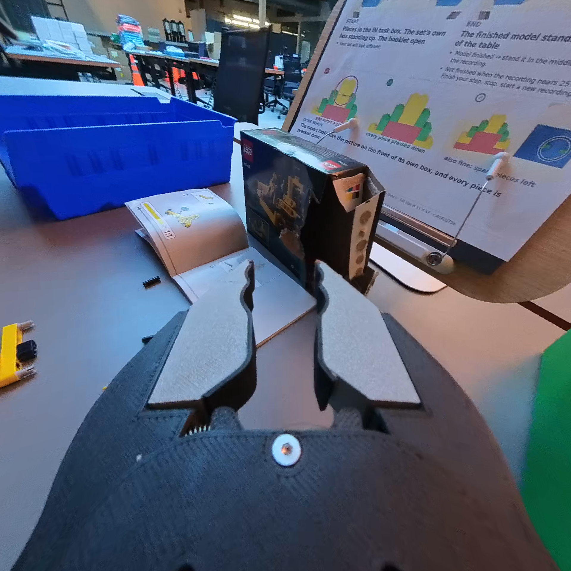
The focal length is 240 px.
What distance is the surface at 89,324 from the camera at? I'd say 0.204 m.
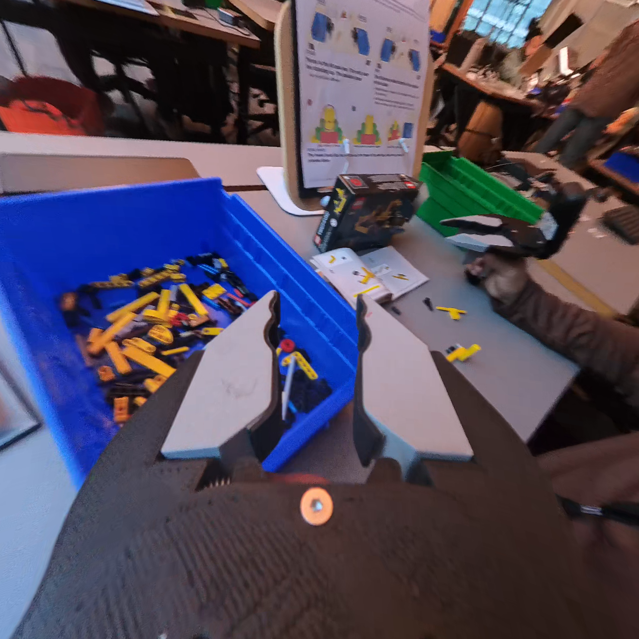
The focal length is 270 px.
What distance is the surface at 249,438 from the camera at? I'd say 0.067 m.
